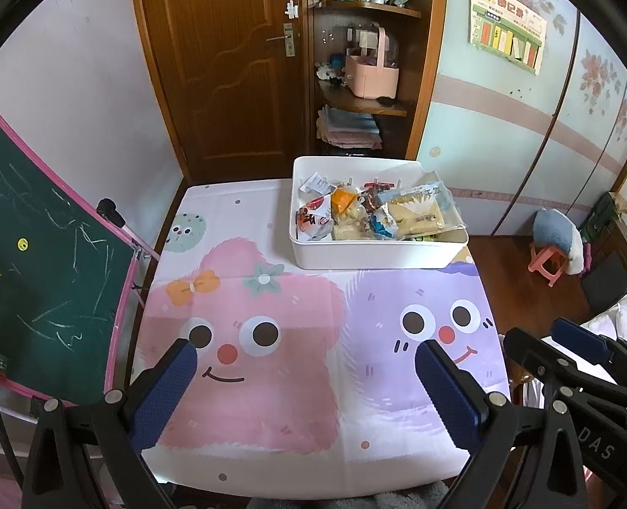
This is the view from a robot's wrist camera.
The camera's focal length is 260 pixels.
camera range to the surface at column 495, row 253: 1.358 m
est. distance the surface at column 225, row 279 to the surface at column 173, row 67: 1.363 m
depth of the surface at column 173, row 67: 1.011 m
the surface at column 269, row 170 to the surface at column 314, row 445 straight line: 1.600 m
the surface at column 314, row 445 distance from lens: 0.294 m
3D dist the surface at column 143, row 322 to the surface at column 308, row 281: 0.321 m
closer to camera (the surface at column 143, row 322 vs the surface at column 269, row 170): the surface at column 143, row 322
